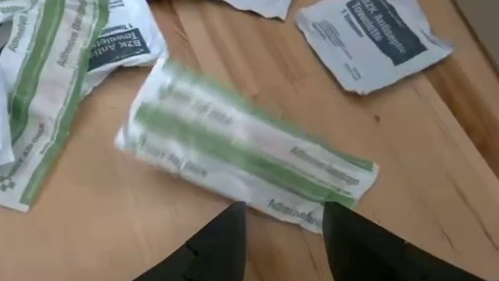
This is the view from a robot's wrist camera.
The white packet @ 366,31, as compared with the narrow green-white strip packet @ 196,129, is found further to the right in the image.
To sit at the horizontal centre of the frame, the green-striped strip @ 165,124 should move right.
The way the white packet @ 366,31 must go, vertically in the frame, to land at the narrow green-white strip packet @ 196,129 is down.
